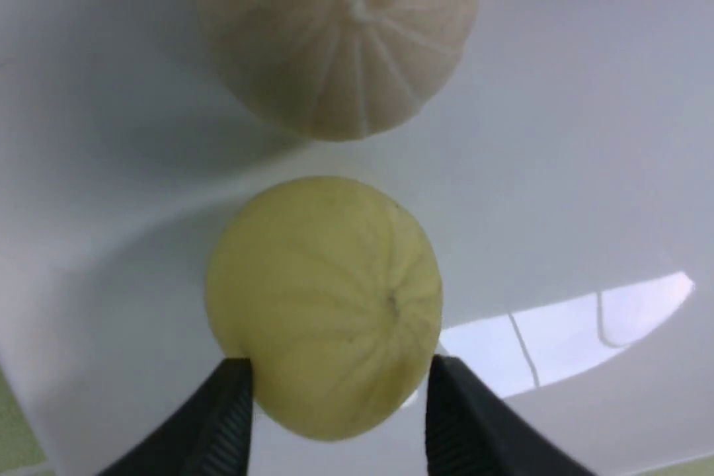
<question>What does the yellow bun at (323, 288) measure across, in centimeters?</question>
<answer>Maybe 4.3 cm.</answer>
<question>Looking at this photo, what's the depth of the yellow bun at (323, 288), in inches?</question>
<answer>About 4.3 in.</answer>
